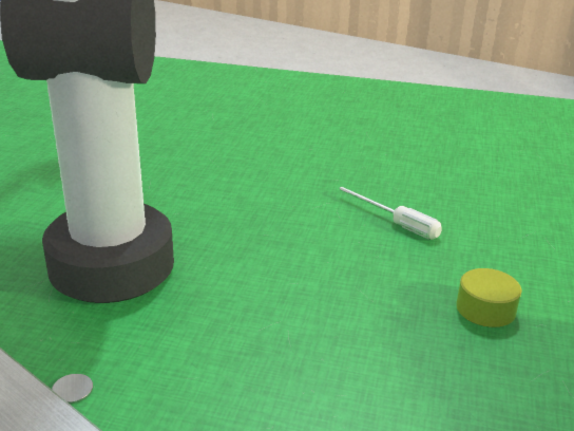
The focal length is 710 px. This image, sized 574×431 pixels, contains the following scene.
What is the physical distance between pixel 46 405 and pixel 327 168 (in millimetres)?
356

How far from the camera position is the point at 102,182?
1.448 feet

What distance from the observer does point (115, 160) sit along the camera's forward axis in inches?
17.26

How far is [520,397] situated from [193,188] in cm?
32.4

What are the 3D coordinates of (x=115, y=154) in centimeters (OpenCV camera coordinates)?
(-10.6, -3.7, 43.7)

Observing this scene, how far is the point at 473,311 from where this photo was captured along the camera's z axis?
457mm

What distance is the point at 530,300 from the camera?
1.590ft

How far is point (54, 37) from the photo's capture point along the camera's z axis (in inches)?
15.25

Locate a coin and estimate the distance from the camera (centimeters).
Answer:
[74,388], 39.7 centimeters

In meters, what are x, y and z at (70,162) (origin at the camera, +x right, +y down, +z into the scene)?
(-0.134, -0.033, 0.436)

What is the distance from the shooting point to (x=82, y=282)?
0.46m

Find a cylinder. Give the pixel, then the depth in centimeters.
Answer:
[489,297], 45.1 centimeters

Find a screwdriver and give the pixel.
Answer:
(407, 218)

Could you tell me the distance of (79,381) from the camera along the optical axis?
0.40 m

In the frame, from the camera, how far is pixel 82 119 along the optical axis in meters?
0.42

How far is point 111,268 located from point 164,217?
0.06 m
